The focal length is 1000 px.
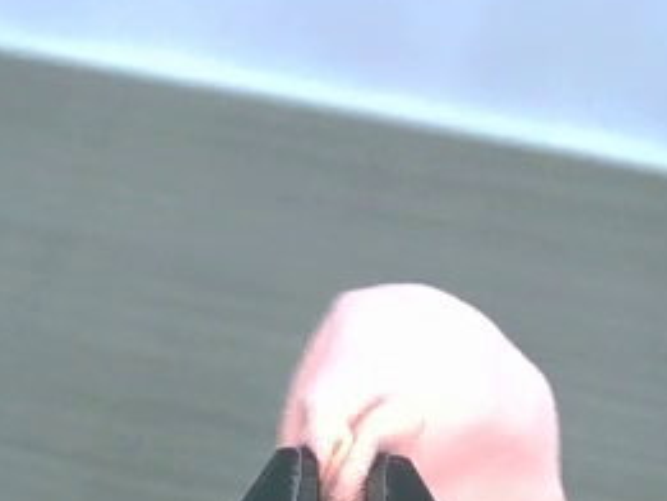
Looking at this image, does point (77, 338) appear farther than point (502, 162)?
No

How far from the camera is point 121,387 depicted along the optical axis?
0.644 m

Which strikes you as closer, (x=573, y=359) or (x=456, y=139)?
(x=573, y=359)

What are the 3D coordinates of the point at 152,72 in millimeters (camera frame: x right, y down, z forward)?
(-140, -136, 799)

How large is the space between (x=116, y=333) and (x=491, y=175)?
292mm

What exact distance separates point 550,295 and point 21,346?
356 mm

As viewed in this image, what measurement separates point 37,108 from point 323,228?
0.246 metres

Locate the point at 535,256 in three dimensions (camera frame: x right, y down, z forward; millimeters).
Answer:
(141, 5, 698)

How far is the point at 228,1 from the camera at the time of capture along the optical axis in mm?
740

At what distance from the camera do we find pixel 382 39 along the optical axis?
733mm

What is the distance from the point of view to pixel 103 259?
0.700 meters

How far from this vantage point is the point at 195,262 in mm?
699

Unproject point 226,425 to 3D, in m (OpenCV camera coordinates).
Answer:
(-0.067, 0.111, 0.627)

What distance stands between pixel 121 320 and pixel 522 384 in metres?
0.537

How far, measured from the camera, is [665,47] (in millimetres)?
679

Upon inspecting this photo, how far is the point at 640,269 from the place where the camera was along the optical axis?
693 millimetres

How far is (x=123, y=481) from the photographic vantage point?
607mm

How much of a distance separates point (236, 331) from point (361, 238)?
11.2 centimetres

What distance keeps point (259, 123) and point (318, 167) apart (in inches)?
2.41

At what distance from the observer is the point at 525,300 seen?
2.228ft

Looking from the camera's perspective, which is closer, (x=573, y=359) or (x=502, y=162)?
(x=573, y=359)
